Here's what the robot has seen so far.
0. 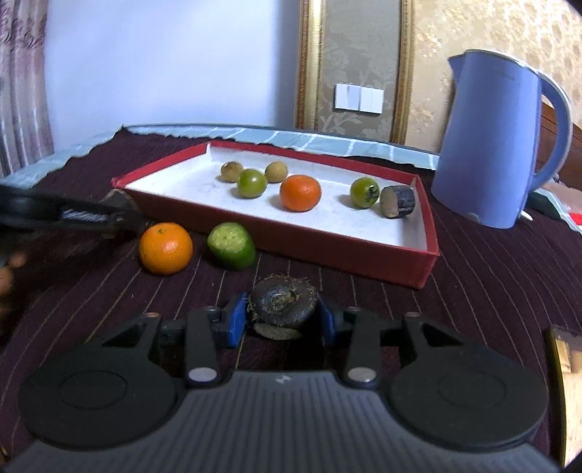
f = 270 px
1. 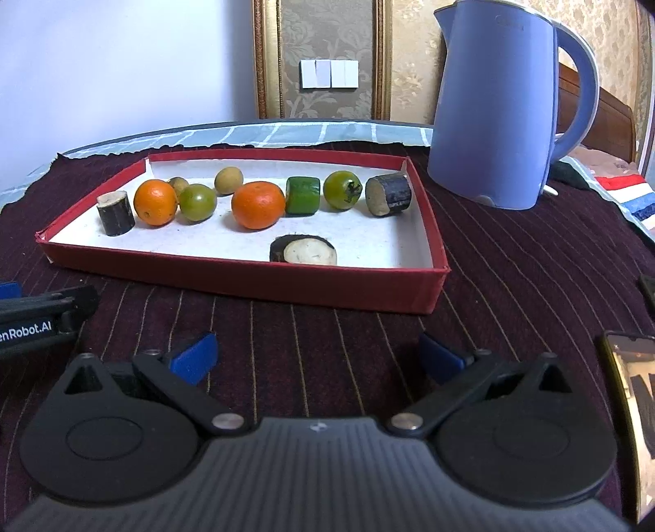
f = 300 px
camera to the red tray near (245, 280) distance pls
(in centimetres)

16.8

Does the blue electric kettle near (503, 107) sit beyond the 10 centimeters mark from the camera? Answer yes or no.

yes

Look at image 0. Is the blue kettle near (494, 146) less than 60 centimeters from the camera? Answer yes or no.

yes

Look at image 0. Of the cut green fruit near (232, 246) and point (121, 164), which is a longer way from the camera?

point (121, 164)

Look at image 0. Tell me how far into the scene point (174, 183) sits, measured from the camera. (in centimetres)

33.6

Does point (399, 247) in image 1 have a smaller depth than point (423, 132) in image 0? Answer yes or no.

yes

